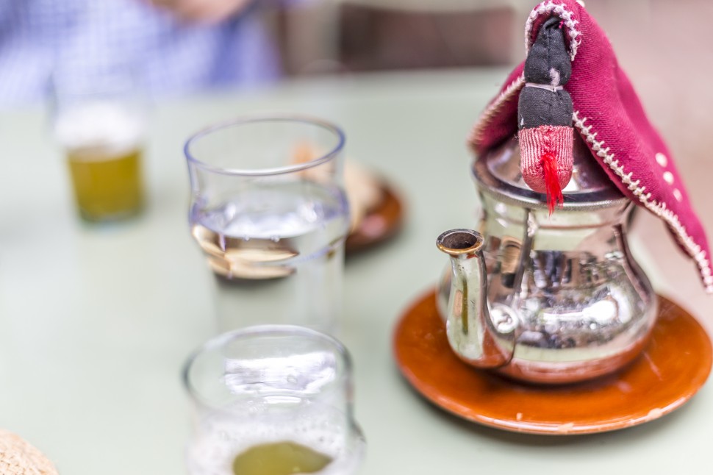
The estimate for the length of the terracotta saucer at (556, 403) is 14.3cm.
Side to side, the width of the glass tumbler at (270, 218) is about 8.2cm.
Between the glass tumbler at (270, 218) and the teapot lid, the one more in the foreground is the teapot lid.
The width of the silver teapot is 11.4cm.
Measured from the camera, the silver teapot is 56.3cm away.
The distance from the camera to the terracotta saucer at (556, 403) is 56.8cm.
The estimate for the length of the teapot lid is 7.1cm.
